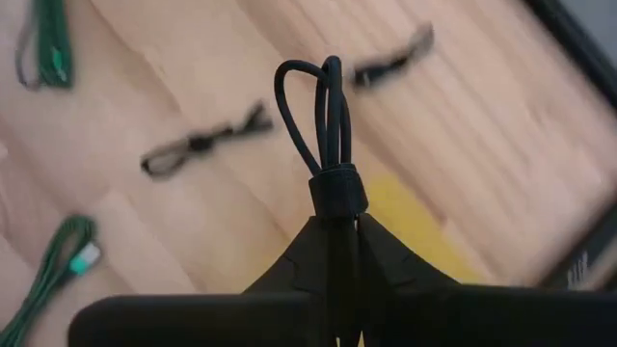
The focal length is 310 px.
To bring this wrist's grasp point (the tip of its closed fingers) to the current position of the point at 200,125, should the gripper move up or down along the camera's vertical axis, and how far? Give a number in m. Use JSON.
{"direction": "up", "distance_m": 0.067}

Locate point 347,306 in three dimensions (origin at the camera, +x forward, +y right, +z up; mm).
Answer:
(86, 11, -36)

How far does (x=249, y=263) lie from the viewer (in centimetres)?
29.7

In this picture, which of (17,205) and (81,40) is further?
(81,40)

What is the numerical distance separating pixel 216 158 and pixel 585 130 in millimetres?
424

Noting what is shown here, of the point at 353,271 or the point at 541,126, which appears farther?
the point at 541,126

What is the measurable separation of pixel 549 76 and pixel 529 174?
0.402 feet

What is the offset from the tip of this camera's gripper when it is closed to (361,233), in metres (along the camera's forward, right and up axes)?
(-0.020, 0.005, 0.002)

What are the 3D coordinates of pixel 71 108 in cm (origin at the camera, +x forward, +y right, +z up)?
(28.7, -21.6, 6.2)

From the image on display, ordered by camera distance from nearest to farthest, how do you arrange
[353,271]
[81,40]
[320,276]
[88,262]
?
[320,276], [353,271], [88,262], [81,40]

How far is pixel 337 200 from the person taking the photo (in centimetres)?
9.3

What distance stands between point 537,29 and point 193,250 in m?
0.46

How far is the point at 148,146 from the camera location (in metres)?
0.29

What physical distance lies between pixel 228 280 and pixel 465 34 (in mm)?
369

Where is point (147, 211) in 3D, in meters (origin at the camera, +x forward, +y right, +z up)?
(0.288, -0.147, -0.033)

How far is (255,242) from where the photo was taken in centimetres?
30.0

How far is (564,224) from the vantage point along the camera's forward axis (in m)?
0.35

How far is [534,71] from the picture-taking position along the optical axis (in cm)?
36.5

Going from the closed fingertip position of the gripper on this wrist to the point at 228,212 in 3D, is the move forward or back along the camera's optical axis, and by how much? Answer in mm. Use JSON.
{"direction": "forward", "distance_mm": 189}

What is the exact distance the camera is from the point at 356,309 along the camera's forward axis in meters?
0.09

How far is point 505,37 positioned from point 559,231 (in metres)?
0.23

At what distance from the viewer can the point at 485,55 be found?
357 millimetres

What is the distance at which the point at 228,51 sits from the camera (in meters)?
0.31

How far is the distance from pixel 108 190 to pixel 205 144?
96 millimetres

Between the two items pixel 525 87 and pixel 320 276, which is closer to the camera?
pixel 320 276

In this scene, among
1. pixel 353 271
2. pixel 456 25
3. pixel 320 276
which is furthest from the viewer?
pixel 456 25

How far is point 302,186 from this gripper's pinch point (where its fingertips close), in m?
0.20
